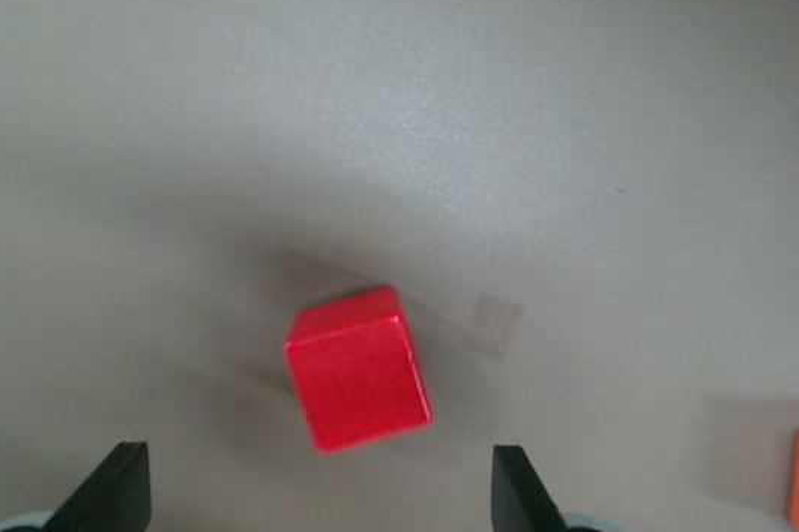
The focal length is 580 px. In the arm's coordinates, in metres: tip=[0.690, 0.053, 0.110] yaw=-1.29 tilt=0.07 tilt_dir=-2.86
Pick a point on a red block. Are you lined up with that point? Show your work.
Red block: at (349, 350)
Where the gripper would land: (332, 371)
Offset right in the picture: about 0.007 m
Offset up in the picture: about 0.008 m
Picture right, in the arm's axes = (cos(yaw), sin(yaw)) = (cos(-1.29), sin(-1.29)) = (0.277, -0.961)
Picture up, in the arm's axes = (-sin(yaw), cos(yaw)) = (0.961, 0.277)
Move = offset right * picture right + offset up * picture up = 0.007 * (0.277, -0.961) + 0.008 * (0.961, 0.277) = (0.010, -0.005) m
Target = tip + move = (0.690, 0.053) + (0.010, -0.005) = (0.700, 0.048) m
Distance to move = sqrt(0.010^2 + (-0.005)^2) = 0.011 m
Lined up (within 0.02 m)? 0.011 < 0.02, so yes
